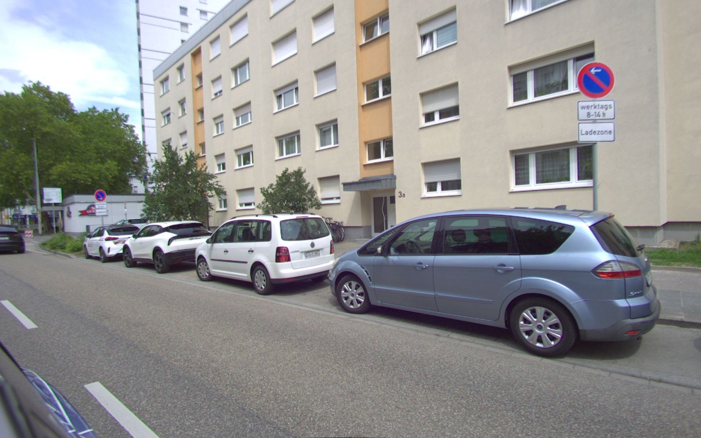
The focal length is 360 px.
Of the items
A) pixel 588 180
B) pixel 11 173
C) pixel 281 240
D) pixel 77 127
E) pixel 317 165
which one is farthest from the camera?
pixel 77 127

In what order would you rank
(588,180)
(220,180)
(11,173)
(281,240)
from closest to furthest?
(281,240) → (588,180) → (220,180) → (11,173)

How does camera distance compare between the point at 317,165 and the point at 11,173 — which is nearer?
the point at 317,165

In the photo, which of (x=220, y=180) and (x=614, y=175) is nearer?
(x=614, y=175)

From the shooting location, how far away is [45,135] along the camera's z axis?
43.1 m

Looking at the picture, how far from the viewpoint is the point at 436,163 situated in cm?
1448

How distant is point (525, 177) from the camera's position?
1253 cm

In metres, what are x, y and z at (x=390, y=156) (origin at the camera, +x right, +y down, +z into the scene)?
(2.06, -2.71, 16.46)

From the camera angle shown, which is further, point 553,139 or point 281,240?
point 553,139

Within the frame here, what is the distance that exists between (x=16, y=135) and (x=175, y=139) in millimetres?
32234

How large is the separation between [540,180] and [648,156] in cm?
277

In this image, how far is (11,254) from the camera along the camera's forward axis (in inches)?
665

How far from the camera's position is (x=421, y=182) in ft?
48.6

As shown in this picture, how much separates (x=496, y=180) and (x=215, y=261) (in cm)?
952

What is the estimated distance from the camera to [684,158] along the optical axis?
36.5 ft

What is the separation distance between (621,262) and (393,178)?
12044 mm

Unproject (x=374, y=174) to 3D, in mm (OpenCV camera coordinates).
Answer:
(1342, -1971, 16922)

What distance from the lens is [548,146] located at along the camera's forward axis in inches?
458

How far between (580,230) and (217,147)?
26.6 meters

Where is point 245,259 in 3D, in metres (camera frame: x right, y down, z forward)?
(-2.16, 0.88, 7.89)

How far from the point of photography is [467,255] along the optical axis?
4513 mm

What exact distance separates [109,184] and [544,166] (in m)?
62.0

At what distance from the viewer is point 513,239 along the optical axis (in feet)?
14.1
